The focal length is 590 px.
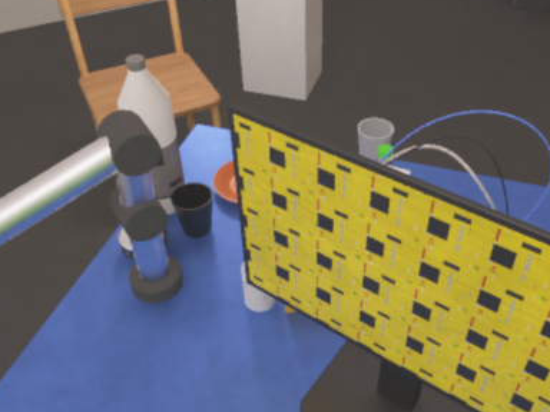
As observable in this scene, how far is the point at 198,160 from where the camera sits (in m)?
1.27

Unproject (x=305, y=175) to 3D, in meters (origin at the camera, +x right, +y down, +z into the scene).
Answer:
(0.034, -0.034, 0.653)

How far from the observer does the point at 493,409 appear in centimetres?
68.5

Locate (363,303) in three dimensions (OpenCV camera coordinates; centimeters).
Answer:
(10.9, 12.1, 72.6)

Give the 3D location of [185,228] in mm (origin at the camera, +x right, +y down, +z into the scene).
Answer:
(-162, 40, 1089)

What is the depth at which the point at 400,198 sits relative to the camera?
583 mm

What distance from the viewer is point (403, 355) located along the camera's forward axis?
2.414 feet

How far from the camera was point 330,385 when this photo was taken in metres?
0.86

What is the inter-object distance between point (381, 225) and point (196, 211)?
491 millimetres

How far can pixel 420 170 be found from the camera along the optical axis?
1223 millimetres

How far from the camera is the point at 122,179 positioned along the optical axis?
842mm

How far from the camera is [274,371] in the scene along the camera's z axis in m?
0.89

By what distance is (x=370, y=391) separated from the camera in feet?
2.79
